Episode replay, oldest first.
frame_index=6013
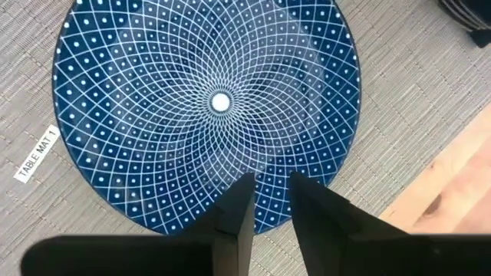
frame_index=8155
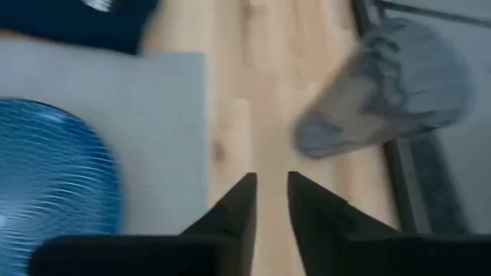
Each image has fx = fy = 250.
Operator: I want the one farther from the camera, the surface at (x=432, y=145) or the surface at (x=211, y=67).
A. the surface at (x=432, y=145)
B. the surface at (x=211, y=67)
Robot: A.
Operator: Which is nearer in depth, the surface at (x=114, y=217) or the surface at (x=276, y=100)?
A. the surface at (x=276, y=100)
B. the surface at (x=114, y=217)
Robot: B.
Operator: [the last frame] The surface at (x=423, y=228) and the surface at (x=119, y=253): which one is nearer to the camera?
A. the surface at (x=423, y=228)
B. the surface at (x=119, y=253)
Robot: B.
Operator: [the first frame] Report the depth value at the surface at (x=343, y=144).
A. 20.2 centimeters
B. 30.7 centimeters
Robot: A.
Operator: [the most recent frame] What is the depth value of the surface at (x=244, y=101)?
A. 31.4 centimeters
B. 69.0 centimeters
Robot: A.
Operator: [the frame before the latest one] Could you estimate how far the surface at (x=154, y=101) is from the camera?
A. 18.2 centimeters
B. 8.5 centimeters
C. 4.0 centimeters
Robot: A.
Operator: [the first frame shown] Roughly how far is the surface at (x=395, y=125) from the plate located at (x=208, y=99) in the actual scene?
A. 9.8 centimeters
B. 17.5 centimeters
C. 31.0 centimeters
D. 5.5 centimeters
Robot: B.
